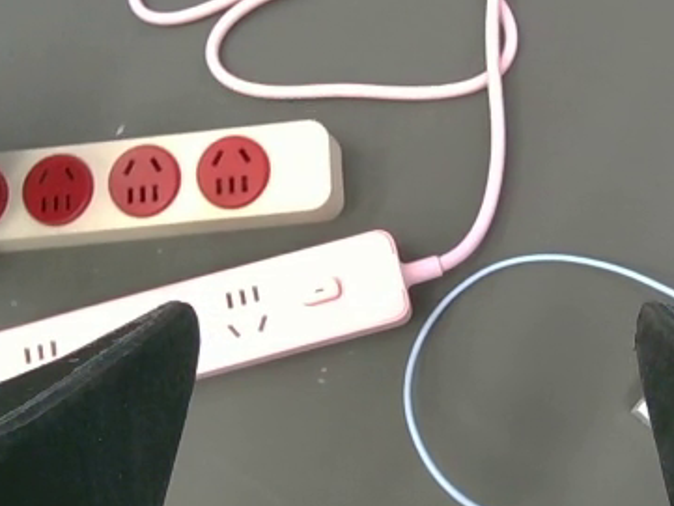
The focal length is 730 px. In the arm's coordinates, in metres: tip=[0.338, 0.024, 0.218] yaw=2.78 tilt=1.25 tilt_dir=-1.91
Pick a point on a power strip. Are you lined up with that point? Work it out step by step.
Power strip: pixel (122, 189)
Where the gripper would land if lowered vertically: (453, 430)
Error right in the picture ≈ -0.162 m
Error up in the picture ≈ 0.113 m
Picture right, in the arm's axes = (cos(yaw), sin(yaw)) = (cos(2.78), sin(2.78)) = (-0.935, 0.354)
Picture up, in the arm's axes = (-sin(yaw), cos(yaw)) = (-0.354, -0.935)
Move = error right · picture right + error up · picture up = -0.162 · (-0.935, 0.354) + 0.113 · (-0.354, -0.935) = (0.111, -0.163) m
Goal = tip + move = (0.338, 0.024) + (0.111, -0.163) = (0.449, -0.139) m
Length of the move = √(0.111² + (-0.163)²) = 0.197 m
Lined up (within 0.02 m)? 0.197 ≥ 0.02, so no
